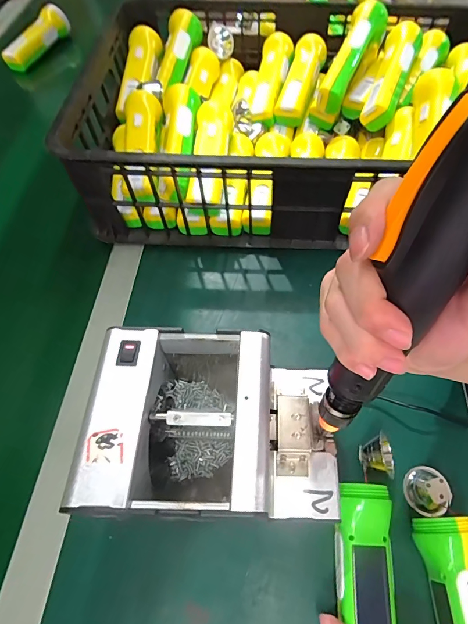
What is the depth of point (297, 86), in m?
0.557
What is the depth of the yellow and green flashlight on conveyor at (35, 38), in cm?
75.2
